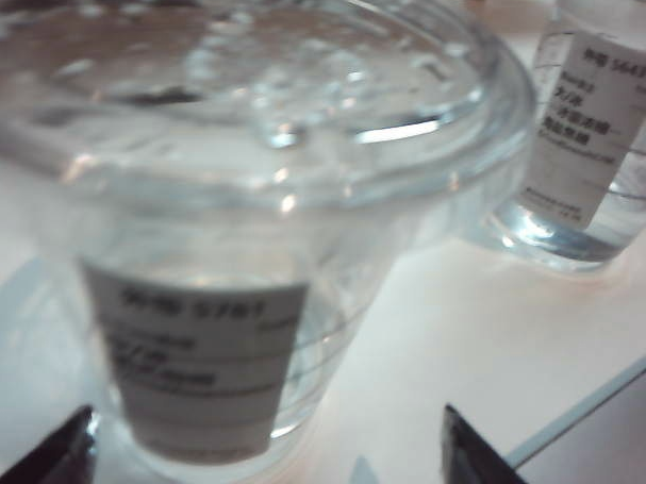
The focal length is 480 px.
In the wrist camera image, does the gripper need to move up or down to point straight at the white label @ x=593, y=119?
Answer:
up
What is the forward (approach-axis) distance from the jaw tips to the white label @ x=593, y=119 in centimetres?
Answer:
about 10.5 cm
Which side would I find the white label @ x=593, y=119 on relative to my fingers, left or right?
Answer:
right
